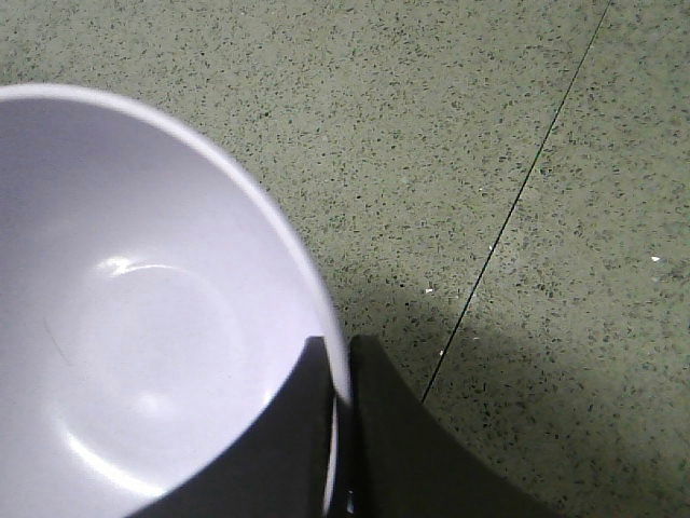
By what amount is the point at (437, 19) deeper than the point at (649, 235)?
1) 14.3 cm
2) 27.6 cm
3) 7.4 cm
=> 3)
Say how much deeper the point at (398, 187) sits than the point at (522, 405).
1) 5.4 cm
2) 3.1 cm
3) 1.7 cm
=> 1)
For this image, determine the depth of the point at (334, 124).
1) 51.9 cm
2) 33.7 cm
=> 2)
